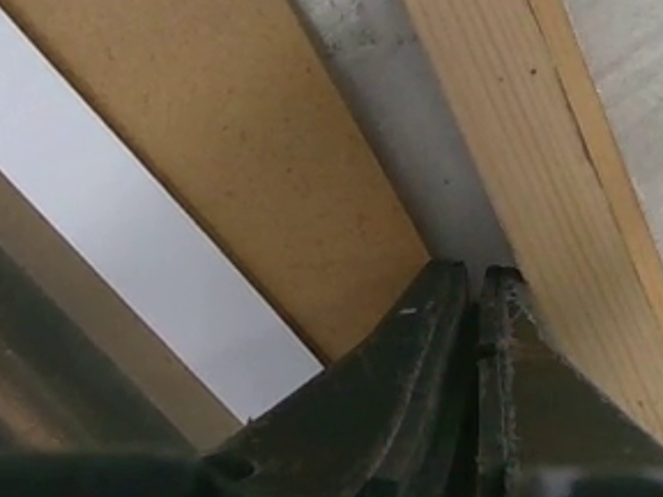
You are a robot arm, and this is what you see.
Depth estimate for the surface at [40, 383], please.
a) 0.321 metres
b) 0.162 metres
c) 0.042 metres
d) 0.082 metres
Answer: b)
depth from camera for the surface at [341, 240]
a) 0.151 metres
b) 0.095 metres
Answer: a)
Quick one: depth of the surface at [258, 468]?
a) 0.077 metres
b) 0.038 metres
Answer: a)
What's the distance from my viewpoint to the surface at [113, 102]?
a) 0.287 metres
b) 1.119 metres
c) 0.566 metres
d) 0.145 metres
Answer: d)
